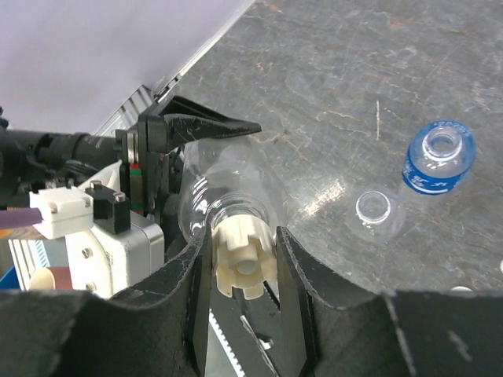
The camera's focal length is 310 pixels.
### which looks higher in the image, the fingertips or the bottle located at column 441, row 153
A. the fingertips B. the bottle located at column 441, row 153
B

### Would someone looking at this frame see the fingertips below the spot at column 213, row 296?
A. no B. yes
A

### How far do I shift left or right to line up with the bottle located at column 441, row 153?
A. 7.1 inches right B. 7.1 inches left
A

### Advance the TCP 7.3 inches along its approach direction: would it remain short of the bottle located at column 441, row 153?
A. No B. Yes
A

